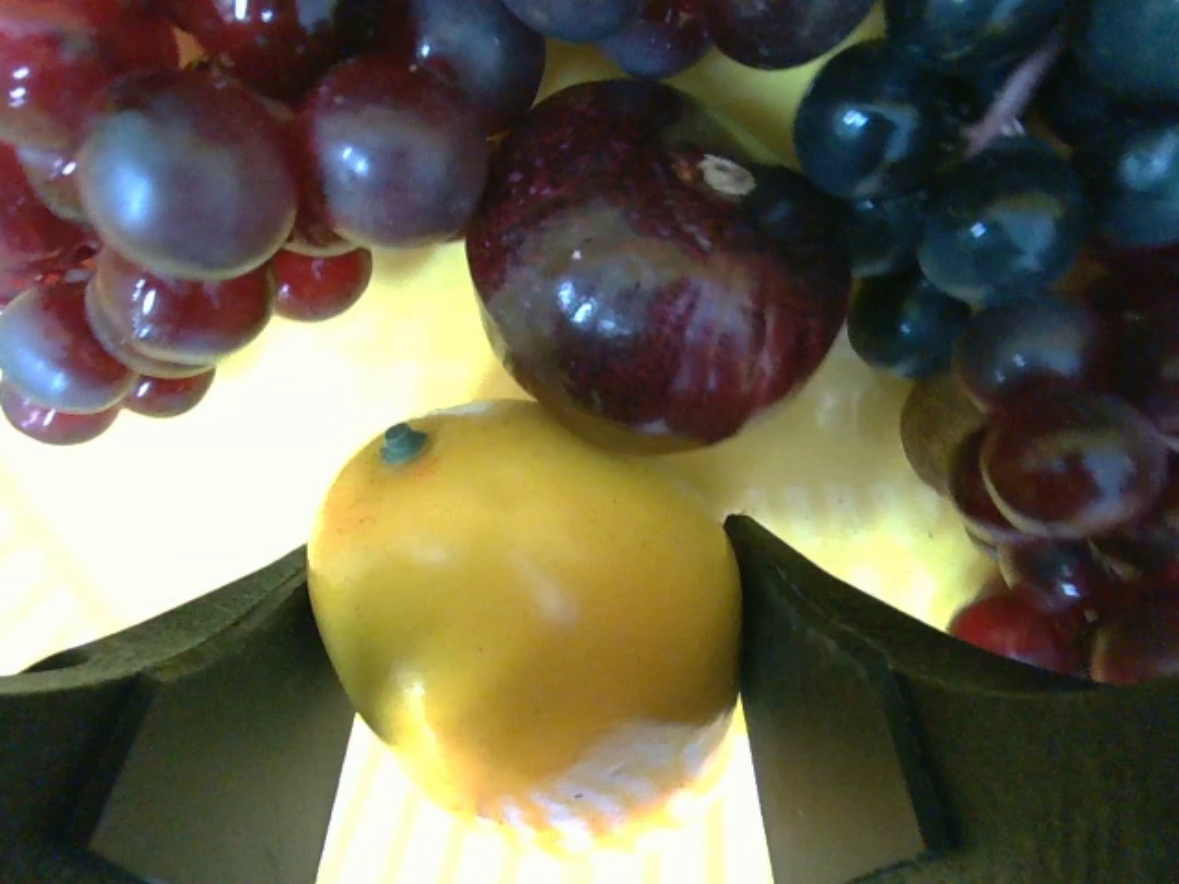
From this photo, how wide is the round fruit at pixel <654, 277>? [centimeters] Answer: 4.8
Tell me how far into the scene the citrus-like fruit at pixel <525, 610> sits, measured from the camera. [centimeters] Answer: 9.4
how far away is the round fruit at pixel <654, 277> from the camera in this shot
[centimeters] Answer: 8.5
